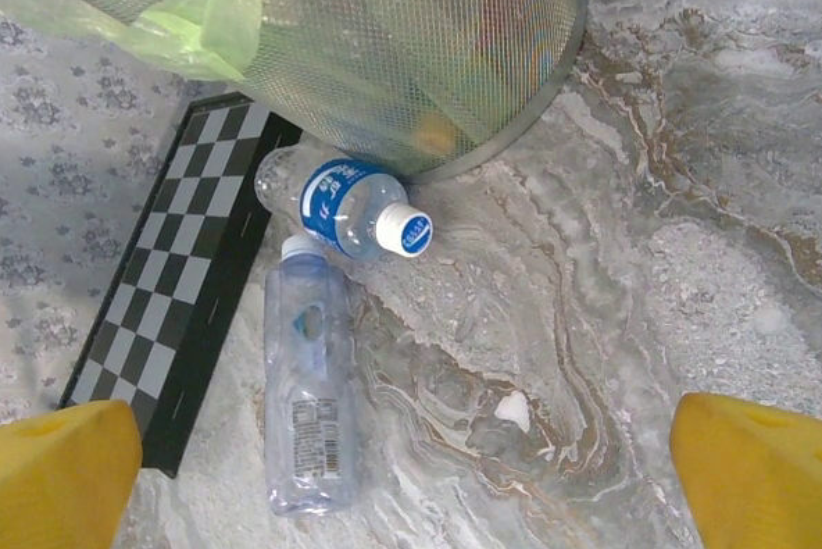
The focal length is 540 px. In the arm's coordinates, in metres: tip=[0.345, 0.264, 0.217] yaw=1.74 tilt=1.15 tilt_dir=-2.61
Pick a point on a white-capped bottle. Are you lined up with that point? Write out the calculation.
White-capped bottle: pixel (350, 209)
Where the gripper would land, going straight down: (697, 505)
Offset right in the picture ≈ -0.140 m
Offset up in the picture ≈ 0.172 m
Picture right, in the arm's axes = (cos(yaw), sin(yaw)) = (cos(1.74), sin(1.74)) = (-0.168, 0.986)
Picture up, in the arm's axes = (-sin(yaw), cos(yaw)) = (-0.986, -0.168)
Move = offset right · picture right + offset up · picture up = -0.140 · (-0.168, 0.986) + 0.172 · (-0.986, -0.168) = (-0.146, -0.167) m
Goal = tip + move = (0.345, 0.264) + (-0.146, -0.167) = (0.199, 0.097) m
Length of the move = √((-0.146)² + (-0.167)²) = 0.222 m
Lined up (within 0.02 m)? 0.222 ≥ 0.02, so no
